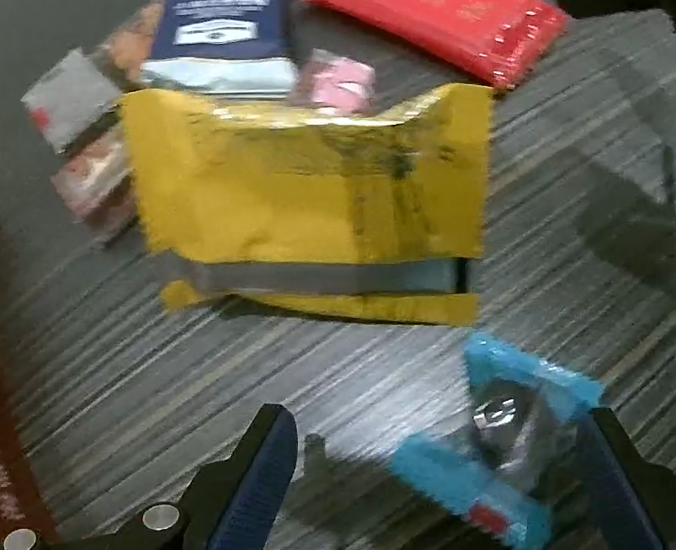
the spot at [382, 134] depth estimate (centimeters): 12.2
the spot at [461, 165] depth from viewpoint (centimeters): 12.8
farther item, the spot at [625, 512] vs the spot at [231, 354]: spot at [231, 354]
